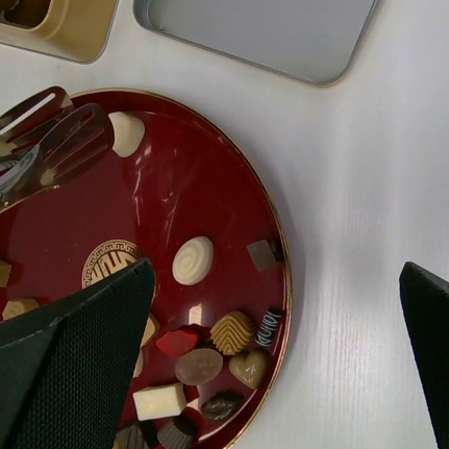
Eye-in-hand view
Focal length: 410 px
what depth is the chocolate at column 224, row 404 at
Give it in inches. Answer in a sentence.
The distance between the lens and the chocolate at column 224, row 404 is 11.5 in.
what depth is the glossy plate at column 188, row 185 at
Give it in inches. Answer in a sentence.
The distance between the lens and the glossy plate at column 188, row 185 is 12.4 in.
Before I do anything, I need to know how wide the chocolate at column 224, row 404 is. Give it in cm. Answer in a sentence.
To fit around the chocolate at column 224, row 404, the fingers should spread 1.8 cm.
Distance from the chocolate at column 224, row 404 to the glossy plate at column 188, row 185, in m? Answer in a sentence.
The distance separating the glossy plate at column 188, row 185 and the chocolate at column 224, row 404 is roughly 0.163 m.
